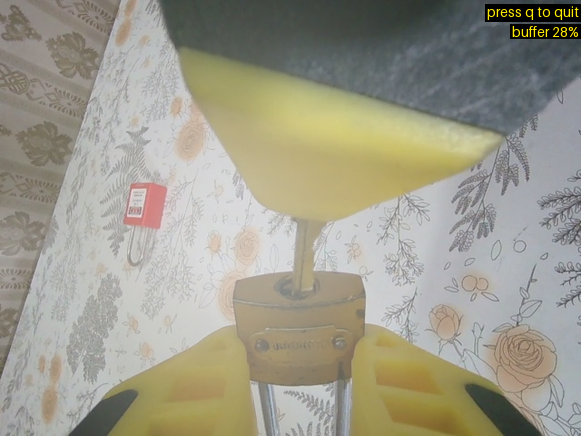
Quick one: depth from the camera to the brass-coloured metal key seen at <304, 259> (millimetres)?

around 75 mm

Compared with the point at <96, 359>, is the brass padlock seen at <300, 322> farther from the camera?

no

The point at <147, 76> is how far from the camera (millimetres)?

around 440 mm

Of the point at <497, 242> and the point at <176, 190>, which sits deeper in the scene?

the point at <176, 190>

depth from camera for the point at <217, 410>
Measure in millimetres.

around 59 mm

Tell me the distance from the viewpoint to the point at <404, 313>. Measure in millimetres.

around 214 mm

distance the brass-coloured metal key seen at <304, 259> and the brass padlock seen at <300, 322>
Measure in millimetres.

around 14 mm

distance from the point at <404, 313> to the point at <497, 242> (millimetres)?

around 67 mm

